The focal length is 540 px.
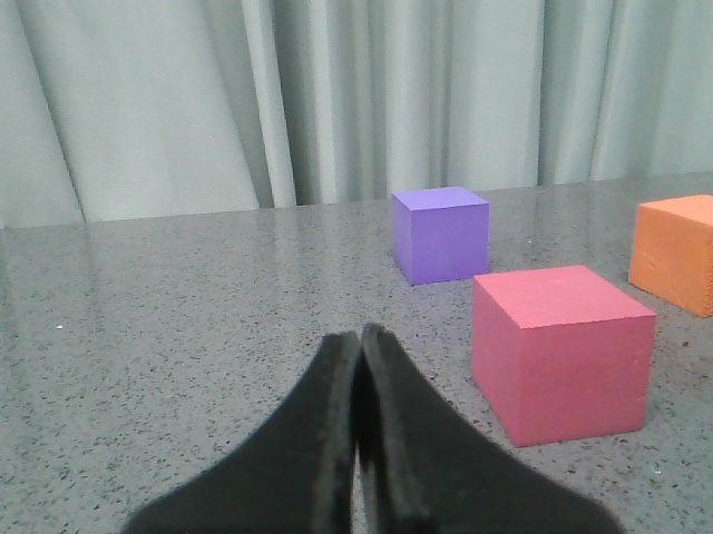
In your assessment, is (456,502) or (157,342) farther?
(157,342)

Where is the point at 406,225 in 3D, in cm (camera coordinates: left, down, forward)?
(-3.7, -1.3, 41.6)

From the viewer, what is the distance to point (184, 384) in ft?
0.991

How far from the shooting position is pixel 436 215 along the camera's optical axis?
0.400 m

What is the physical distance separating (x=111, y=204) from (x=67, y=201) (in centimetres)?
4.5

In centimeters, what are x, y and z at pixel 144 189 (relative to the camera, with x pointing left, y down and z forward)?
(24.4, -6.0, 62.8)

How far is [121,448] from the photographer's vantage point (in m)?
0.254

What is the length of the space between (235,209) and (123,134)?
0.146 m

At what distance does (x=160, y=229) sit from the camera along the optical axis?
0.586m

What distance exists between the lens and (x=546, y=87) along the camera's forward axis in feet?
2.222

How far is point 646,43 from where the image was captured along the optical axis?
661mm

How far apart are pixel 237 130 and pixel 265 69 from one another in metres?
0.078

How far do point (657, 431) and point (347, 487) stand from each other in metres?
0.226

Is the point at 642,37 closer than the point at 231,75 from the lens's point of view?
No

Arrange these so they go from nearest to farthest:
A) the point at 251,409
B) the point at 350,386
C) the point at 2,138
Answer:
1. the point at 350,386
2. the point at 251,409
3. the point at 2,138

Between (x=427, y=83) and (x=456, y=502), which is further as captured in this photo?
(x=427, y=83)

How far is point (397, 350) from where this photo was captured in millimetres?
107

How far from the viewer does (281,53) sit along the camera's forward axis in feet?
2.043

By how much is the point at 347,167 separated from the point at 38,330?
0.386 m

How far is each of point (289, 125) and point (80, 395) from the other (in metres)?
0.419

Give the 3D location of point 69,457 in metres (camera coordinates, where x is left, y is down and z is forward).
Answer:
(0.131, 0.098, 0.250)

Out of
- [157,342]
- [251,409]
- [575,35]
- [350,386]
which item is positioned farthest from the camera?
[575,35]

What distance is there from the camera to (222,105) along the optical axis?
24.03 inches
